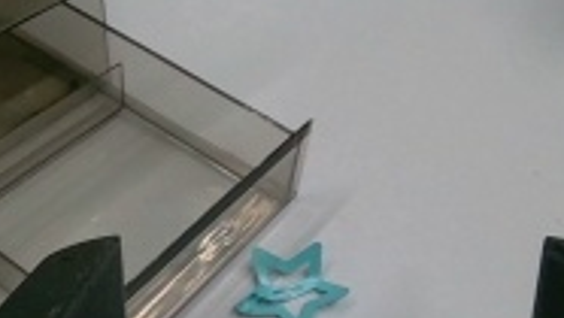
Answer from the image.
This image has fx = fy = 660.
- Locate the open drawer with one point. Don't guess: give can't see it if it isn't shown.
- (86, 180)
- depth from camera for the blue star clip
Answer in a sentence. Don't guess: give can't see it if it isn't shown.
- The z-distance from the camera to the blue star clip is 17.2 cm.
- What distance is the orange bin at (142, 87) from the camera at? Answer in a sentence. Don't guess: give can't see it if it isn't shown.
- can't see it
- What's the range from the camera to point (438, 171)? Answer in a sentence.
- The camera sees point (438, 171) at a depth of 21.3 cm.
